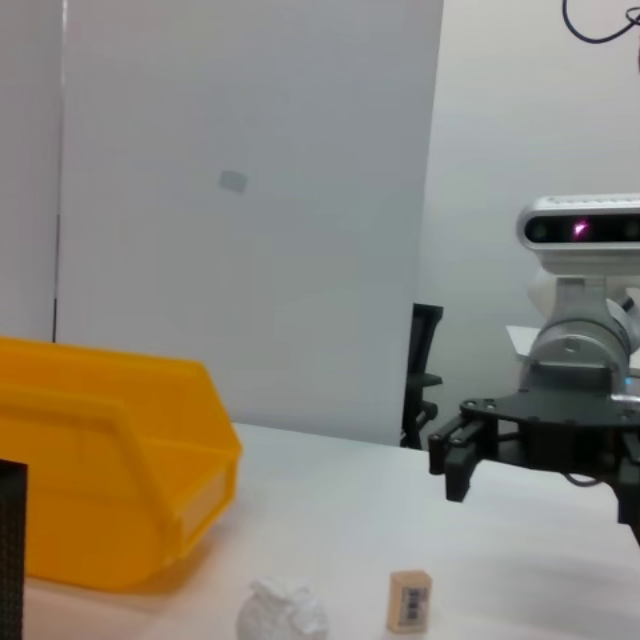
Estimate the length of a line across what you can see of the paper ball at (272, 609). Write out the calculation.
Physical size ≈ 4.3 cm
Edges: (240, 609), (323, 609)
Size in the image = 323 - 240 = 83 px
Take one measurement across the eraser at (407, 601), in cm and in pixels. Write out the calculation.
Physical size ≈ 2.3 cm
Edges: (388, 600), (429, 604)
Size in the image = sqrt((429 - 388)^2 + (604 - 600)^2) = 41 px
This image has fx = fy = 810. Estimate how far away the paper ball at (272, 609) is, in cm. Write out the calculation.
Depth = focal length * physical size / size in the image = 810 * 4.3 / 83 = 42.0 cm
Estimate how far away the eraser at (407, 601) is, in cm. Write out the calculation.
Depth = focal length * physical size / size in the image = 810 * 2.3 / 41 = 45.4 cm
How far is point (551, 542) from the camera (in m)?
0.61
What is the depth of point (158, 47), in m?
0.85
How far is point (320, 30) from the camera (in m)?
0.81
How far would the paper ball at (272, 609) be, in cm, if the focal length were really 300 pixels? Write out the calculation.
Depth = focal length * physical size / size in the image = 300 * 4.3 / 83 = 15.5 cm
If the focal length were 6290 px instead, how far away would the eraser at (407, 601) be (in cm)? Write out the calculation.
Depth = focal length * physical size / size in the image = 6290 * 2.3 / 41 = 352.9 cm
